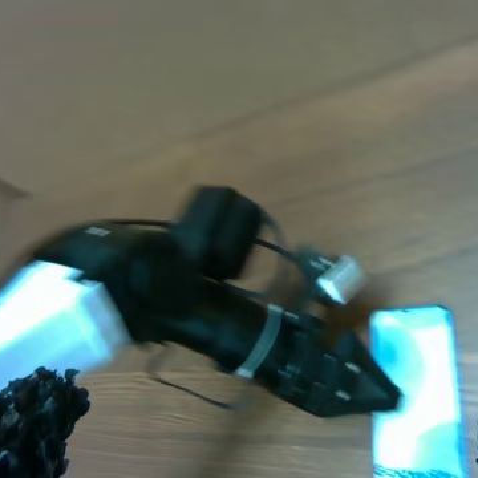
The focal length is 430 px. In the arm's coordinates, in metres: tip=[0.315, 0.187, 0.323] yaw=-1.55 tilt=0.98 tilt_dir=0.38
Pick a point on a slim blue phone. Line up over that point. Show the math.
Slim blue phone: pixel (418, 437)
Spot straight below the gripper: (468, 437)
Offset right in the image ~ -0.040 m
Offset up in the image ~ 0.000 m
Image right, in the arm's axes = (cos(yaw), sin(yaw)) = (cos(-1.55), sin(-1.55)) = (0.021, -1.000)
Image up, in the arm's axes = (-sin(yaw), cos(yaw)) = (1.000, 0.021)
Move = offset right * image right + offset up * image up = -0.040 * (0.021, -1.000) + 0.000 * (1.000, 0.021) = (-0.001, 0.040) m
Goal = tip + move = (0.315, 0.187) + (-0.001, 0.040) = (0.314, 0.227) m
Length of the move = sqrt((-0.001)**2 + 0.040**2) = 0.040 m
Lined up before moving (within 0.02 m)? 0.040 >= 0.02, so no
